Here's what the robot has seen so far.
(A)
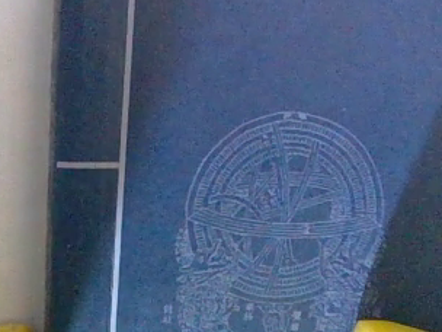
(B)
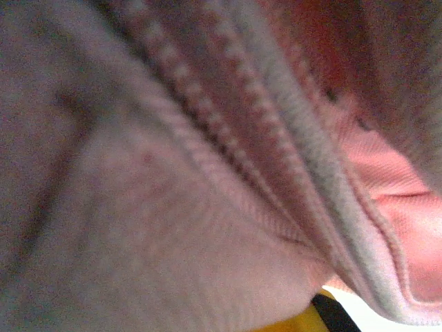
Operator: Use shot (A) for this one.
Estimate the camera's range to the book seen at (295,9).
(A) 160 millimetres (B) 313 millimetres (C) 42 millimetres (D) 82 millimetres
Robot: D
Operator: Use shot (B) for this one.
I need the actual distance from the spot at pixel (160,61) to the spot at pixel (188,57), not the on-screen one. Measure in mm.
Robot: 10 millimetres
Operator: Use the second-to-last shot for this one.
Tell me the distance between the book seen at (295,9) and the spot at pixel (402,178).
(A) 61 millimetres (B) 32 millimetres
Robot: B
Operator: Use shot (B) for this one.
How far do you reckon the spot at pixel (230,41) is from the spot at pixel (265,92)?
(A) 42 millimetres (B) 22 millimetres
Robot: B
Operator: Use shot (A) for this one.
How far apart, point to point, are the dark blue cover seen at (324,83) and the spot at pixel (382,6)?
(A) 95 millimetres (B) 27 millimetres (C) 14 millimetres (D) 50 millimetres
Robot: C
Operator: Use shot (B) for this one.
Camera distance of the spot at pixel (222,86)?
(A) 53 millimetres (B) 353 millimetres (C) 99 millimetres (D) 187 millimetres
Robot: C
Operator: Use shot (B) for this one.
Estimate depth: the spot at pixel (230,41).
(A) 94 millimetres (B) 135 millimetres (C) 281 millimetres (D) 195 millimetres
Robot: A
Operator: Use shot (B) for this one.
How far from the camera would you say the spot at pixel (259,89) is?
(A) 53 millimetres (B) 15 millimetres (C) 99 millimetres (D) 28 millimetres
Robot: C
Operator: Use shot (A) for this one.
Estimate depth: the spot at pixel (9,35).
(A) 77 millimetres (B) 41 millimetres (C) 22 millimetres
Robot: A
